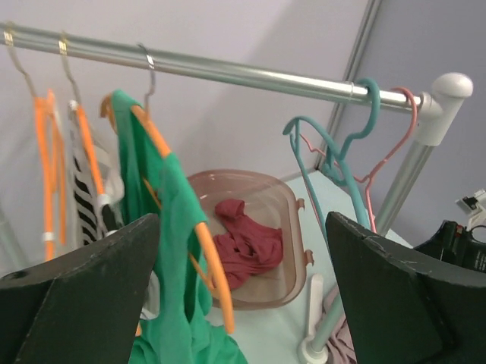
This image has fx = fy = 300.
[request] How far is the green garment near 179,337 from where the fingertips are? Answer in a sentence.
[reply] The green garment near 179,337 lies roughly 31.8 centimeters from the fingertips.
